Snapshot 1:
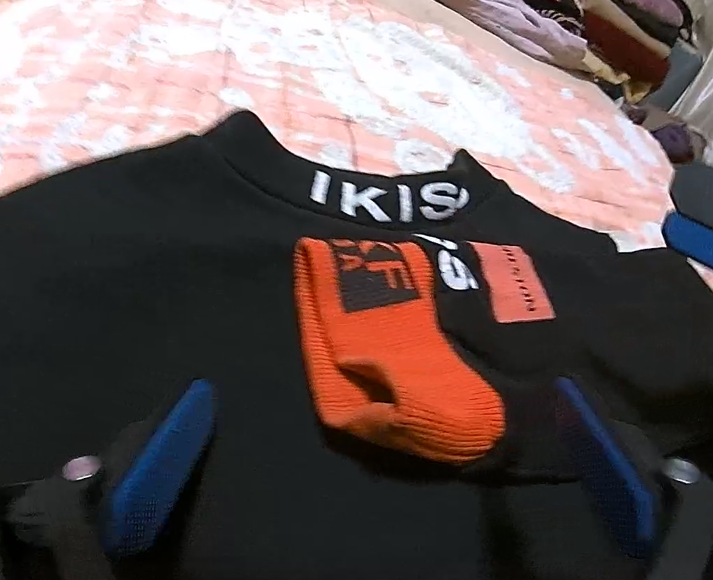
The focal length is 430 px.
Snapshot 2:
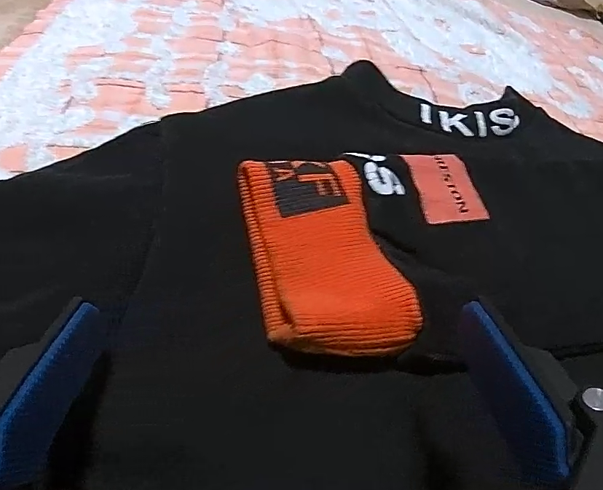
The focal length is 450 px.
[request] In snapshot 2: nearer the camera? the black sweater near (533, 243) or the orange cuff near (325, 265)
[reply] orange cuff
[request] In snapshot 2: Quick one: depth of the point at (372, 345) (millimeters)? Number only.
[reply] 150
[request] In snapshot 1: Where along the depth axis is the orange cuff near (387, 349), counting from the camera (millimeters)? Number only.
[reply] 136
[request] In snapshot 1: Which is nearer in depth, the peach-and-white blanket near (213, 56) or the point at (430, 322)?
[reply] point at (430, 322)
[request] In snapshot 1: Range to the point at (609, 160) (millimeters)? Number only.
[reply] 432
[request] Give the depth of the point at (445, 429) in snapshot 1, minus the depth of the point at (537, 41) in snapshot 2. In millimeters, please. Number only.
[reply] -378
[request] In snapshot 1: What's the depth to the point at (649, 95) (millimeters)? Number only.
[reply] 1440
